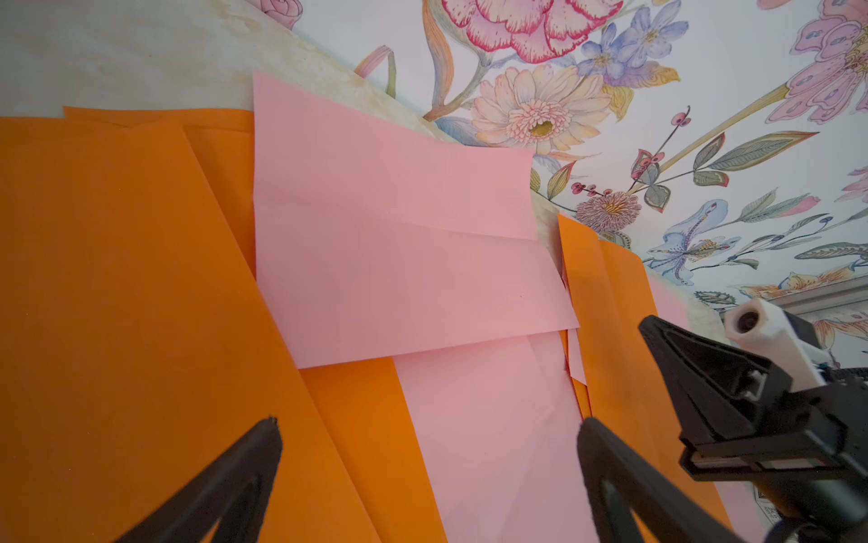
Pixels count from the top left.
- depth reading for the orange sheet at (146, 363): 13.7cm
- the pink sheet at (489, 394) along-axis offset from the gripper tips: 10.5cm
- the pink sheet at (489, 394) horizontal side vs hand: right
- lateral correction for the orange sheet at (146, 363): left: 12.8cm
